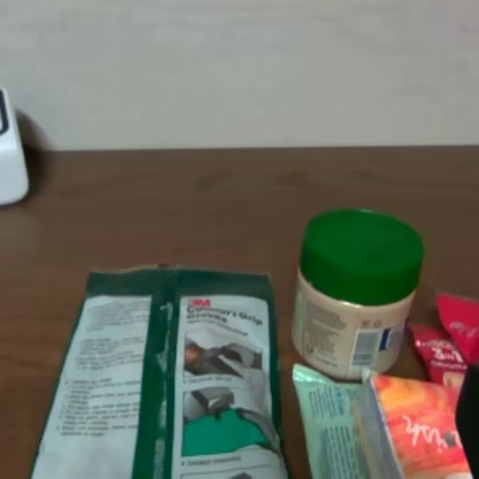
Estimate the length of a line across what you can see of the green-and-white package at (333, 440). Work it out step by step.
True size ≈ 2.6 cm
Edge pixels: (306, 444), (359, 438)
Size in pixels = √((359 - 306)² + (444 - 438)²) = 53 px
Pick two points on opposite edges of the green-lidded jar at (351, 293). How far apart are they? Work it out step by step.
True size ≈ 6.1 cm
Edge pixels: (298, 282), (410, 305)
Size in pixels = √((410 - 298)² + (305 - 282)²) = 114 px
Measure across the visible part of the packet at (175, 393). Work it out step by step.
True size ≈ 12.7 cm
Edge pixels: (55, 393), (277, 393)
Size in pixels = 277 - 55 = 222 px
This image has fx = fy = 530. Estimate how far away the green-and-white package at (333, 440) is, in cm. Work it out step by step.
Distance = focal length · true size / size in pixels = 530 · 2.6 / 53 = 26.0 cm
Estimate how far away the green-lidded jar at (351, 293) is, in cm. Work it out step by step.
Distance = focal length · true size / size in pixels = 530 · 6.1 / 114 = 28.4 cm
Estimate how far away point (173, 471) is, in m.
0.249
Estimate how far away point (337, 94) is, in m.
0.584
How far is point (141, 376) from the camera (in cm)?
30.2
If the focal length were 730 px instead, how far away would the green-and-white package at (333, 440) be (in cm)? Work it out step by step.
Distance = focal length · true size / size in pixels = 730 · 2.6 / 53 = 35.8 cm
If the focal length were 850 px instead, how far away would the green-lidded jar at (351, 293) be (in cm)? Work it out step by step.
Distance = focal length · true size / size in pixels = 850 · 6.1 / 114 = 45.5 cm
